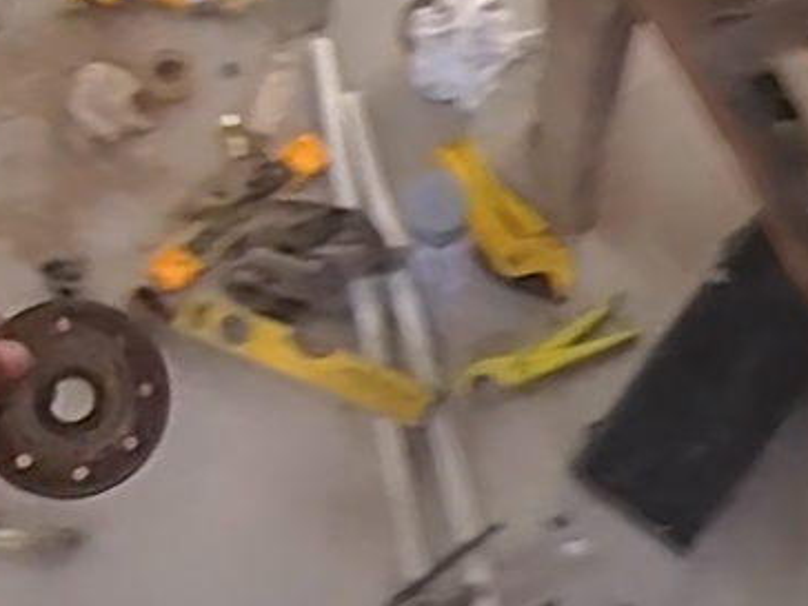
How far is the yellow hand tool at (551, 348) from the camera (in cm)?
154.6
